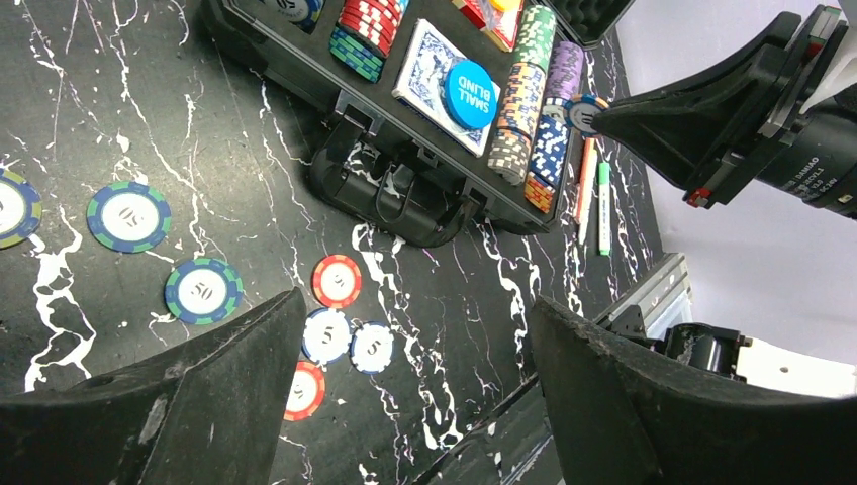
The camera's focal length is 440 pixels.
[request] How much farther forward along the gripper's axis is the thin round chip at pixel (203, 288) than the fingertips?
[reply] Only counting the approach direction, the thin round chip at pixel (203, 288) is forward of the fingertip plane by 6.5 centimeters.
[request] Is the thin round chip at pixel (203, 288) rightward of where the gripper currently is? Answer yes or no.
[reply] no
